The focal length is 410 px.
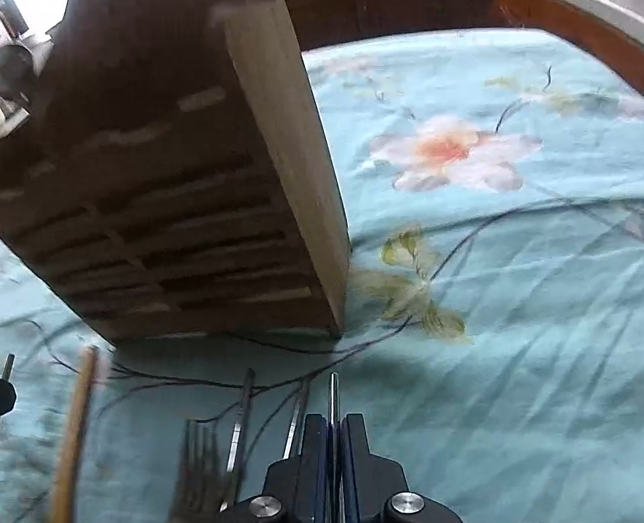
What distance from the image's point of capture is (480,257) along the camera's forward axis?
187 mm

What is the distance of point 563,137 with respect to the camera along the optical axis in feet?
0.782

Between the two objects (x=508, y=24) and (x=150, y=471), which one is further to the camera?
(x=508, y=24)

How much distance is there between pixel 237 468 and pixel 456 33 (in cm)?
50.4

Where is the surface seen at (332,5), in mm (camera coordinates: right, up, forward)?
(27, 813, 1090)

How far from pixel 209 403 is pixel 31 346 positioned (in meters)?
0.180

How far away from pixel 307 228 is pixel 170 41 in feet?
0.263

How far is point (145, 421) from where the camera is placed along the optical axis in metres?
0.174

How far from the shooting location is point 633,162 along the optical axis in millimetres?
206

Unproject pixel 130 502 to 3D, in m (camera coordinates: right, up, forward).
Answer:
(-0.089, -0.106, 0.145)

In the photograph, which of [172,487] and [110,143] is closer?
[110,143]

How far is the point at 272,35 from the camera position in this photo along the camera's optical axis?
121 millimetres

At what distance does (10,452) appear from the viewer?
18.2 centimetres

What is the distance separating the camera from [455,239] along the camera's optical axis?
199 millimetres

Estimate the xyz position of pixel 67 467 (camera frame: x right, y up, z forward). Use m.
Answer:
(-0.135, -0.101, 0.160)

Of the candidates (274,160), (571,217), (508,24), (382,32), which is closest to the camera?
(274,160)

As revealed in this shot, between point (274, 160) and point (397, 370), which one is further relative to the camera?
point (397, 370)

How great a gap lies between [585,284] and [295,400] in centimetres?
14.3

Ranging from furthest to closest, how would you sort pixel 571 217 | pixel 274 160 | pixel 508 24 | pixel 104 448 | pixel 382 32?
pixel 382 32 → pixel 508 24 → pixel 571 217 → pixel 104 448 → pixel 274 160

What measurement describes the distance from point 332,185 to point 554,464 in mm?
150

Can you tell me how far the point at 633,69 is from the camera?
35.2 centimetres

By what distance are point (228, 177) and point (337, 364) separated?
0.092 m

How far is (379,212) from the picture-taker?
0.744 ft
